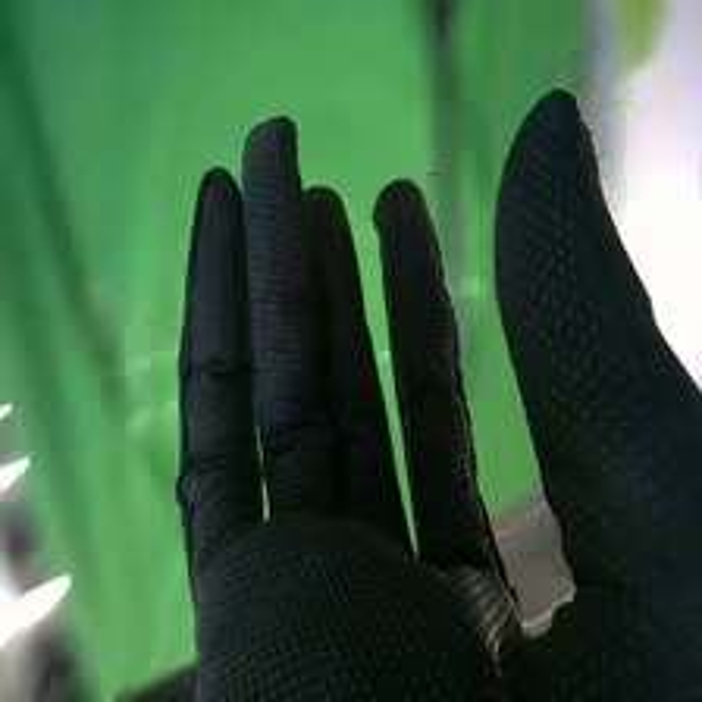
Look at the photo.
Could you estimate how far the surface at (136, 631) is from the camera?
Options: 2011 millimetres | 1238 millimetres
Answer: 1238 millimetres
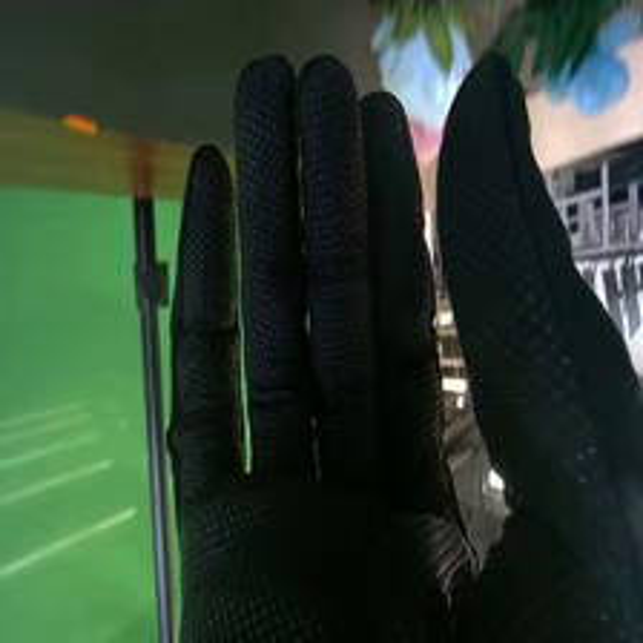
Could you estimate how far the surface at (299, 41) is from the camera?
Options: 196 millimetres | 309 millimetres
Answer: 196 millimetres
